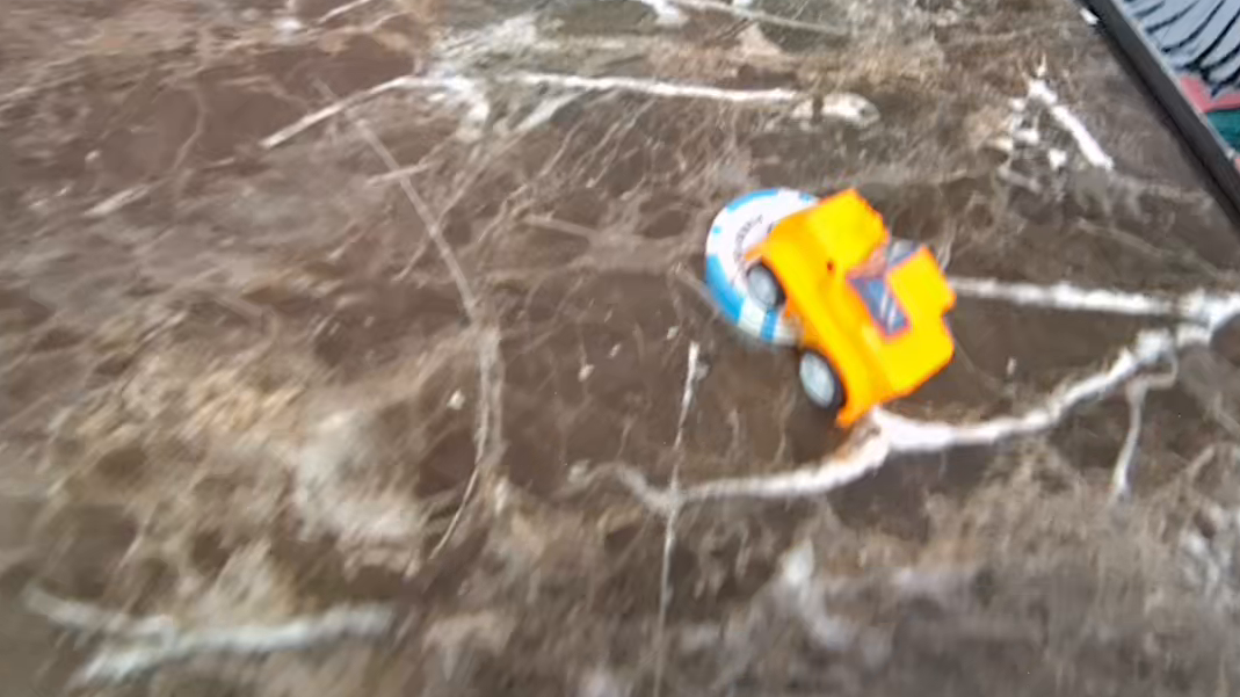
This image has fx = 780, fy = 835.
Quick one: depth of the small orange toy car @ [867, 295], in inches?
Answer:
roughly 6.3in
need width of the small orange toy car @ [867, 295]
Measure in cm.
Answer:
roughly 3.0cm
